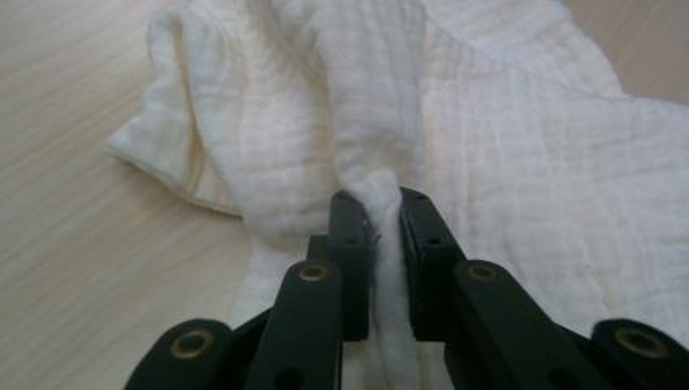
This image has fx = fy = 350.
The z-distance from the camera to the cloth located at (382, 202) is 93 mm.
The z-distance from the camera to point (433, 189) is 108 mm.
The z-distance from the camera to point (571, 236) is 100 mm.
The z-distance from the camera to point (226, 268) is 103 mm.
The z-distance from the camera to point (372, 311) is 83 mm.
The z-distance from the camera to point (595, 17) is 175 mm.
